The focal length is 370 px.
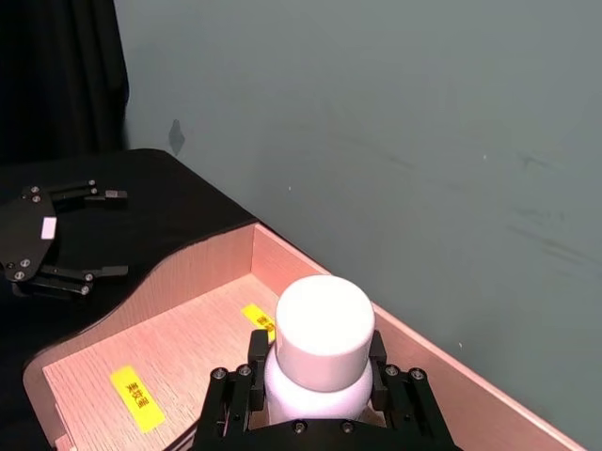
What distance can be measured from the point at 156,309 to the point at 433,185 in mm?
278

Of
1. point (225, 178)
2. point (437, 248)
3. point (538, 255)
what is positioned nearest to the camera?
point (538, 255)

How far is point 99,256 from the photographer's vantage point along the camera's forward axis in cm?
47.1

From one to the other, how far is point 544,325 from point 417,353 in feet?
0.574

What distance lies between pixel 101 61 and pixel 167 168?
317 mm

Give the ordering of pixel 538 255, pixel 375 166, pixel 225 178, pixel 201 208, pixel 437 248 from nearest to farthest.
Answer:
pixel 538 255
pixel 437 248
pixel 375 166
pixel 201 208
pixel 225 178

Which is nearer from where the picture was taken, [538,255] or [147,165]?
[538,255]

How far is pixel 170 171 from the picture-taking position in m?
0.710

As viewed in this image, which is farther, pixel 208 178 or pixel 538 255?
pixel 208 178

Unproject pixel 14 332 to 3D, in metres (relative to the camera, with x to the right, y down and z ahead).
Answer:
(-0.276, 0.104, 0.357)

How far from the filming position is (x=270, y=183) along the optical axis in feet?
1.853

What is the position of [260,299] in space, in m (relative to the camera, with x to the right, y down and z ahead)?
(-0.033, 0.063, 0.319)

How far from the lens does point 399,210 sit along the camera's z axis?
407 millimetres

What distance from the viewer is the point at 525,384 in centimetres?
35.5

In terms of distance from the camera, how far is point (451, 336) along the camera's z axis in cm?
40.2

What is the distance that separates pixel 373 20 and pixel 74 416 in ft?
1.333

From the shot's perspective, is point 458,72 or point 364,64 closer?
point 458,72

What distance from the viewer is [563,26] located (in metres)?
0.261

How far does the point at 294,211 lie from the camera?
54.2 cm

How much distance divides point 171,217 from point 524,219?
46.7cm

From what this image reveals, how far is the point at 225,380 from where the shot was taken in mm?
135

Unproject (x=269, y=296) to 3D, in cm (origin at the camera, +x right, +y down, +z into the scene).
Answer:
(-2.5, 6.2, 32.4)

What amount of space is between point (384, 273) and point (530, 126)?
0.733 ft
